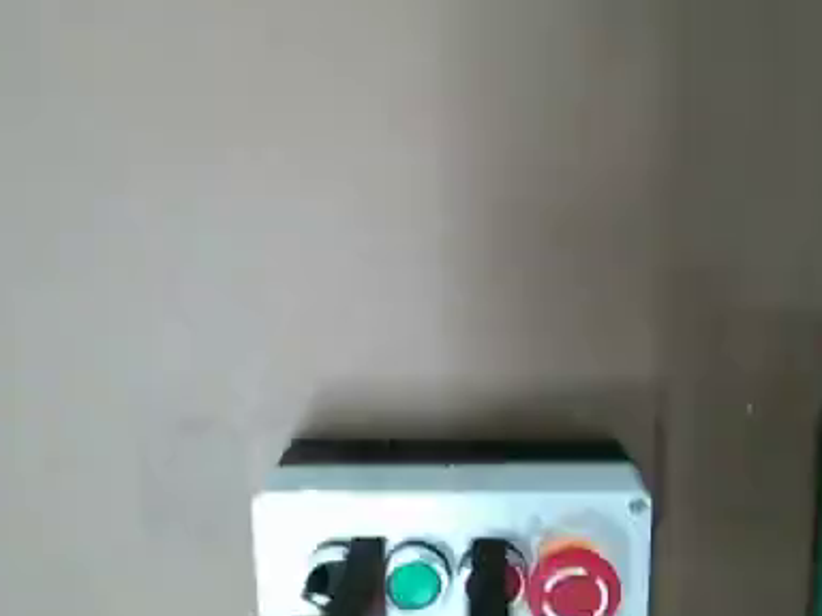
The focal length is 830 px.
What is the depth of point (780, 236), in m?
0.395
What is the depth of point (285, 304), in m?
0.402
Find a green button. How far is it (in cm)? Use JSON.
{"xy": [412, 584], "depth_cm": 34.8}
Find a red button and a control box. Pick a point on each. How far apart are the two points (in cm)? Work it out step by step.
Red button: at (572, 584), depth ~ 33.9 cm
Control box: at (568, 503), depth ~ 35.2 cm
Gap across the image ~ 3.0 cm
Depth gap = 35.2 - 33.9 = 1.3 cm
Distance = sqrt(gap across the image**2 + depth gap**2) = sqrt(3.0**2 + 1.3**2) = 3.3 cm
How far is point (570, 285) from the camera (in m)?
0.400
